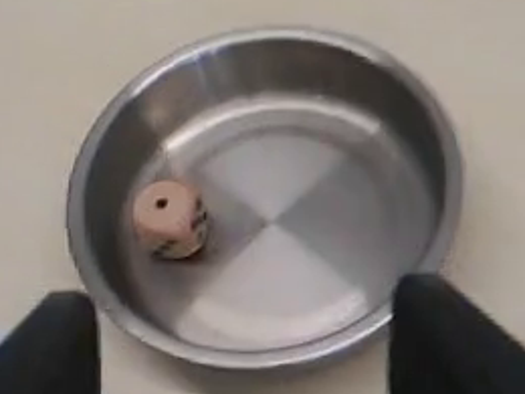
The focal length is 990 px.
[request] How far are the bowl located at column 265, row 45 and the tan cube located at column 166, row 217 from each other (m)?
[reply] Around 0.103m.
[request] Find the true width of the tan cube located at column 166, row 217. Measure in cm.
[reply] Around 3.5cm.
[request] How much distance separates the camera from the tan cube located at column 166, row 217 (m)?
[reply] Around 0.458m.
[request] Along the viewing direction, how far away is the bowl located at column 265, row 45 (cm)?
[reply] Around 49.7cm.
